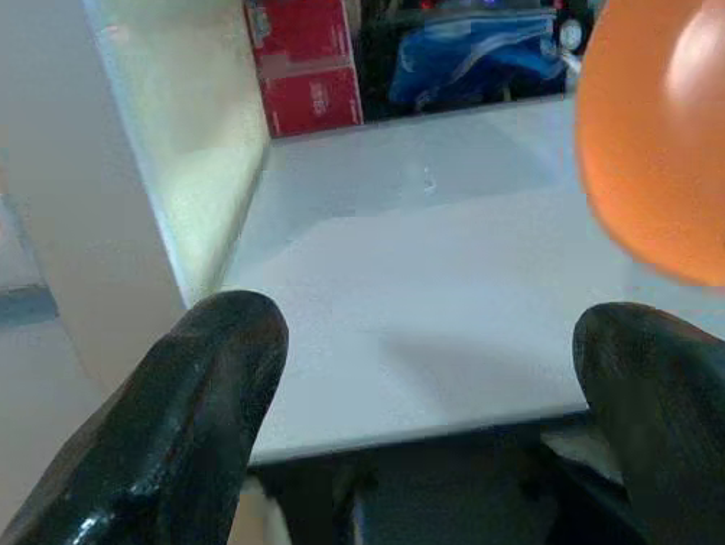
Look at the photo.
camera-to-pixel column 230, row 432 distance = 79 millimetres
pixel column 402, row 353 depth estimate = 336 millimetres
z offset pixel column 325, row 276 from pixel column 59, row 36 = 113 millimetres
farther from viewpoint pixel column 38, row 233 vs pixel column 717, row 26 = pixel column 38, row 233
